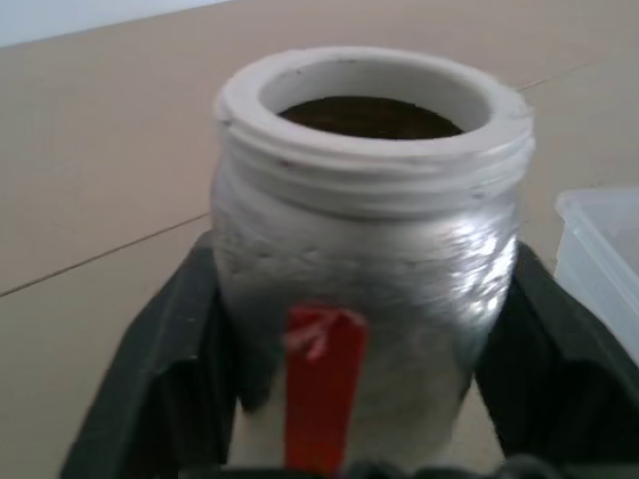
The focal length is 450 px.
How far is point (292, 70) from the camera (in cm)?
6.7
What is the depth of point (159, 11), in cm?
54.9
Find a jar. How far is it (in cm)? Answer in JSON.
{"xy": [388, 230], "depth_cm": 5.4}
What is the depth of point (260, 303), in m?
0.062
